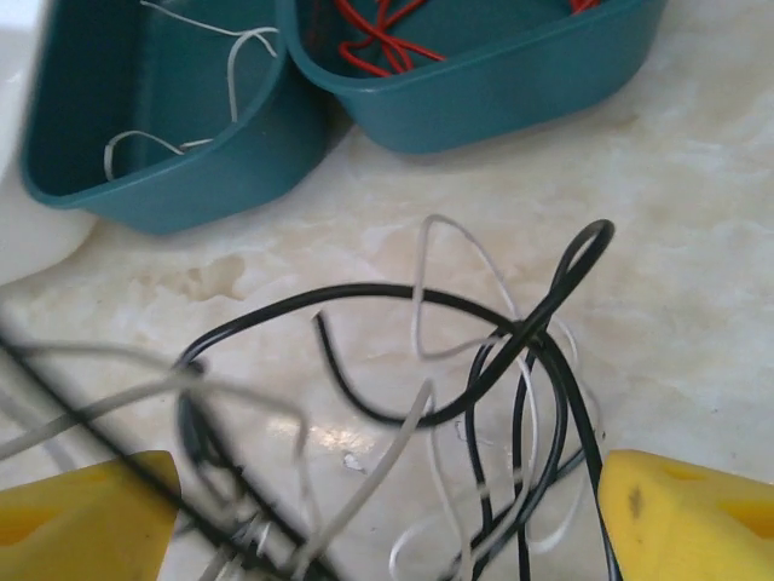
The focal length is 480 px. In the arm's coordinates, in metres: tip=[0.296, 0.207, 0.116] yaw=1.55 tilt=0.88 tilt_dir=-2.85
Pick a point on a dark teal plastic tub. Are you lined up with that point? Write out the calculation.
Dark teal plastic tub: pixel (125, 67)
Going straight down, the gripper lands at: (485, 478)
Gap right in the picture ≈ -0.224 m
Gap up in the picture ≈ 0.269 m
Picture right, in the arm's axes = (cos(yaw), sin(yaw)) = (cos(1.55), sin(1.55)) = (0.021, 1.000)
Picture up, in the arm's axes = (-sin(yaw), cos(yaw)) = (-1.000, 0.021)
Move = gap right × picture right + gap up × picture up = -0.224 × (0.021, 1.000) + 0.269 × (-1.000, 0.021) = (-0.274, -0.218) m
Goal = tip + move = (0.296, 0.207) + (-0.274, -0.218) = (0.022, -0.011) m
Distance to move = √((-0.274)² + (-0.218)²) = 0.350 m
Lined up (within 0.02 m)? 0.350 ≥ 0.02, so no
